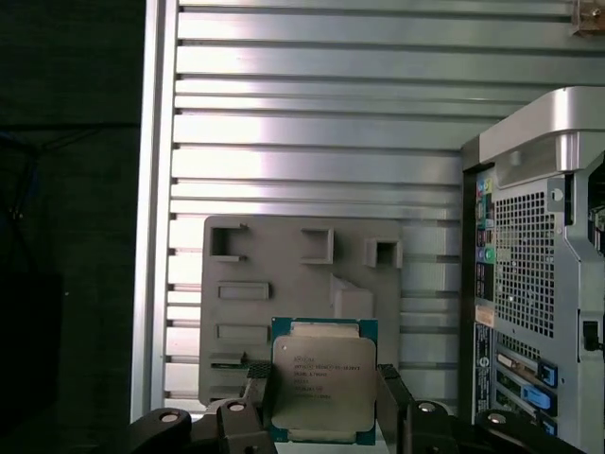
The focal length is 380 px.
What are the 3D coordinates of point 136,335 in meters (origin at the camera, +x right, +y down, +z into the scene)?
(-0.184, 0.117, 0.418)

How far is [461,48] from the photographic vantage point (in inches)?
16.80

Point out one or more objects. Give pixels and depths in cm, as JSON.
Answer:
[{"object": "grey fixture", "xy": [285, 274], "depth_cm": 41.2}, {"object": "cpu", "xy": [321, 383], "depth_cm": 15.2}]

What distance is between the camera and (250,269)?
16.23 inches

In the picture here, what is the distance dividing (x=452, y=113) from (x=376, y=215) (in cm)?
14.5

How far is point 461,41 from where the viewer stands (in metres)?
0.42

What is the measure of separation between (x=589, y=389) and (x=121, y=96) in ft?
4.67

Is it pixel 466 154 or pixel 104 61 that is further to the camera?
pixel 104 61

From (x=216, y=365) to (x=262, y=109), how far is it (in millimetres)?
284

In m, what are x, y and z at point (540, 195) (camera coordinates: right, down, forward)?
(0.189, -0.028, 0.293)

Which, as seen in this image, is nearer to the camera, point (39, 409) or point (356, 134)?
point (356, 134)

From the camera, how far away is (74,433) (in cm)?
123.3

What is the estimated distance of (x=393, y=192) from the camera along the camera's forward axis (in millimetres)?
421

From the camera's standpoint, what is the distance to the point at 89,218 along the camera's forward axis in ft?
4.13

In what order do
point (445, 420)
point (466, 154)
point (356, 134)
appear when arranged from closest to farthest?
point (445, 420), point (466, 154), point (356, 134)

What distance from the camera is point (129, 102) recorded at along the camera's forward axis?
4.177 feet

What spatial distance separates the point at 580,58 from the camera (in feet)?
1.39

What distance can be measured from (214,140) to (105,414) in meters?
1.21
